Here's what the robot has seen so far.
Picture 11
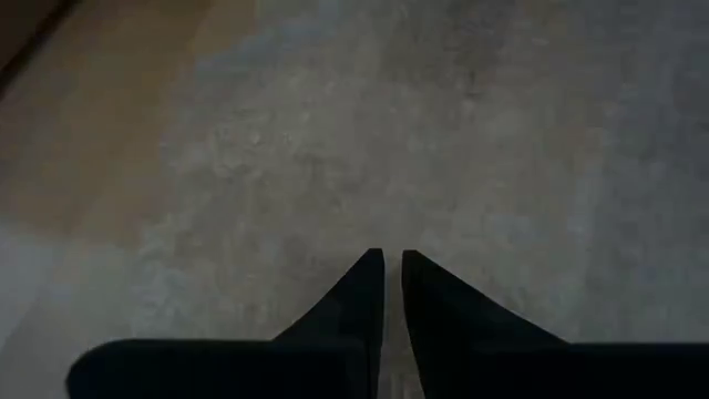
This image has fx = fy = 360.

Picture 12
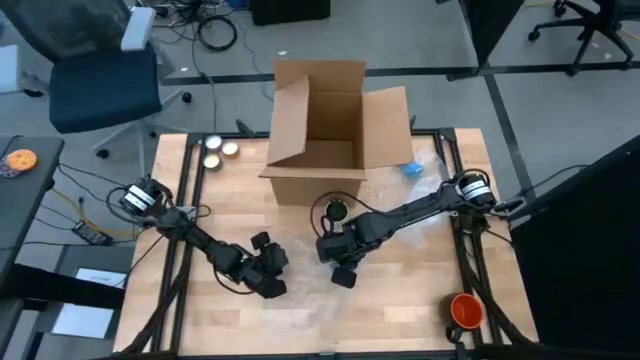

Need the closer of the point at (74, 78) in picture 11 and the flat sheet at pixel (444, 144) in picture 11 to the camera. the flat sheet at pixel (444, 144) in picture 11
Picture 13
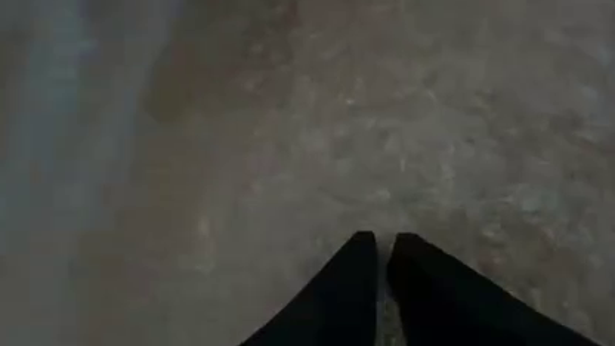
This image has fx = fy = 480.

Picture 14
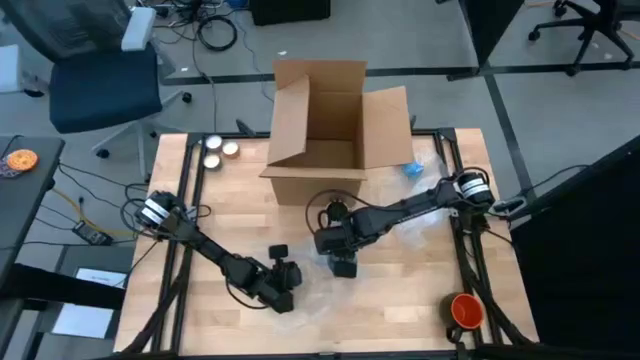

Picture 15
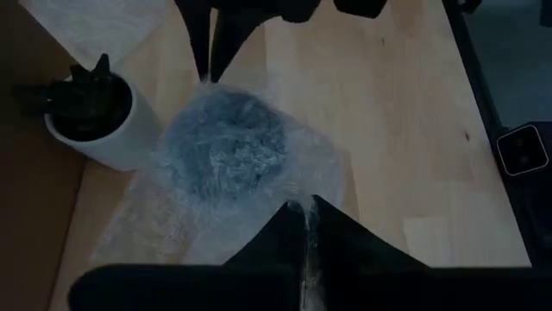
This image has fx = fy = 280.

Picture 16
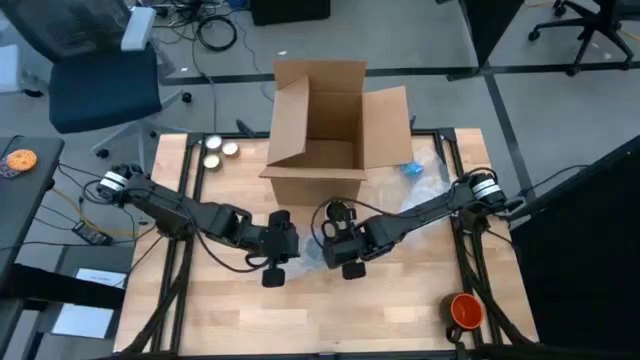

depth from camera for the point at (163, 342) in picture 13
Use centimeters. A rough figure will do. 12 cm
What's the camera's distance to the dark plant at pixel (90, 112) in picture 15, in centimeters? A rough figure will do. 22 cm
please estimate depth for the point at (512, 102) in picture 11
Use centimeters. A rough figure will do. 13 cm
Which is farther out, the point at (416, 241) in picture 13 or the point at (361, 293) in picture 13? the point at (416, 241) in picture 13
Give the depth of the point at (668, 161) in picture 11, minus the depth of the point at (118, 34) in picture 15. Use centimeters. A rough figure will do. -23 cm
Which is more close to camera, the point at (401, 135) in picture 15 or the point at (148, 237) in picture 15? the point at (148, 237) in picture 15
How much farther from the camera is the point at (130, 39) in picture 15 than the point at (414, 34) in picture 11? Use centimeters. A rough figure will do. 20 cm
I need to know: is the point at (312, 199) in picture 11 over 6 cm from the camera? yes
